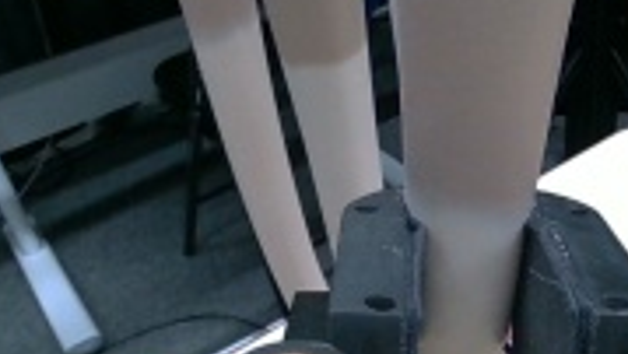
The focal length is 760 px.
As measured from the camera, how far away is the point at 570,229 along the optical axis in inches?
3.76

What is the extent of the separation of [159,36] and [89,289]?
0.547 meters

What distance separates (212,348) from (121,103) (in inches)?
23.64

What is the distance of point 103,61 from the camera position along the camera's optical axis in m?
1.657

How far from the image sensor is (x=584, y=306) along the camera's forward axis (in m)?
0.078

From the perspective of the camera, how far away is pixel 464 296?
100 mm

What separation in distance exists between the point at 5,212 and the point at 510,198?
169.3 centimetres

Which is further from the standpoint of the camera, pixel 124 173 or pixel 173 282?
pixel 124 173

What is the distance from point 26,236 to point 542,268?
1.705 meters

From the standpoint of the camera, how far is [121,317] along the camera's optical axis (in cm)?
152.8

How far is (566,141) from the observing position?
5.314 ft

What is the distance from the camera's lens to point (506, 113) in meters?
0.084

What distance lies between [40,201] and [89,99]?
385 millimetres

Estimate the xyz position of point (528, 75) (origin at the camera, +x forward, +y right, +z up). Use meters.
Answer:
(0.081, 0.023, 0.011)

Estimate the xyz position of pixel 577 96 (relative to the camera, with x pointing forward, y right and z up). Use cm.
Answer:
(153.1, 54.1, 16.6)

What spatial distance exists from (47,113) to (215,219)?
0.402 meters

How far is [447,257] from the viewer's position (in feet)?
0.321

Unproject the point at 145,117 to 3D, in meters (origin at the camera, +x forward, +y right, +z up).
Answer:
(2.160, -0.444, 0.155)

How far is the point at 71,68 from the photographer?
1.642 m
